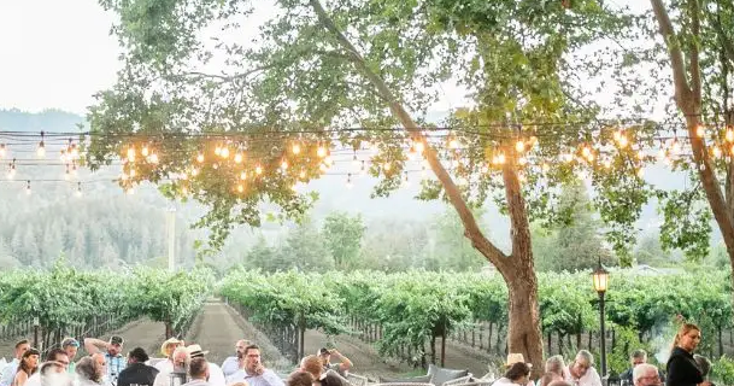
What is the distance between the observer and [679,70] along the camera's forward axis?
43.7 feet

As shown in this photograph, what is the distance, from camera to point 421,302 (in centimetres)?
2320

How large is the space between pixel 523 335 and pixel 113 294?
46.2 ft

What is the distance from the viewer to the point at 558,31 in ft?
49.8

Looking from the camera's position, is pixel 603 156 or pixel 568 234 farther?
pixel 568 234

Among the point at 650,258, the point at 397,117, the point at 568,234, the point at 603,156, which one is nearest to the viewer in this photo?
the point at 603,156

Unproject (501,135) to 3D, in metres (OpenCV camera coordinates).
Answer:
(1.62, -0.69, 14.68)

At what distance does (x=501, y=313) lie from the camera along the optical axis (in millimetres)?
26879

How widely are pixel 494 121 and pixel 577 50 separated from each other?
2890 mm

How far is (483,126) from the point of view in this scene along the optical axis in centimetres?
1383

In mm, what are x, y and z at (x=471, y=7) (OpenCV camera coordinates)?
(1054, -1871, 12344)

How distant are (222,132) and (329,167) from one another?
278cm

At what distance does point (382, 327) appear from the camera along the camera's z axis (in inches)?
1042

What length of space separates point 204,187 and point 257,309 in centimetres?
1268

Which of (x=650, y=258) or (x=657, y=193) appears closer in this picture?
(x=657, y=193)

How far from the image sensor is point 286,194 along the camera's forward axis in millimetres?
18919

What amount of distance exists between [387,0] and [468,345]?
23475 mm

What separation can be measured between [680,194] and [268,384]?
7005 mm

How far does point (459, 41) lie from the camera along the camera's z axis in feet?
60.6

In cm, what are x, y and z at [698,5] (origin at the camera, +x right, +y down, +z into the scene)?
(347, -197, 1300)

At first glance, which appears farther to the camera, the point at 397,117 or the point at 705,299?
the point at 705,299

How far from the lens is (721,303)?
24.4 metres

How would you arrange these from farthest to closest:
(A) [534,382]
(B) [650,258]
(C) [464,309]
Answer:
(B) [650,258], (C) [464,309], (A) [534,382]
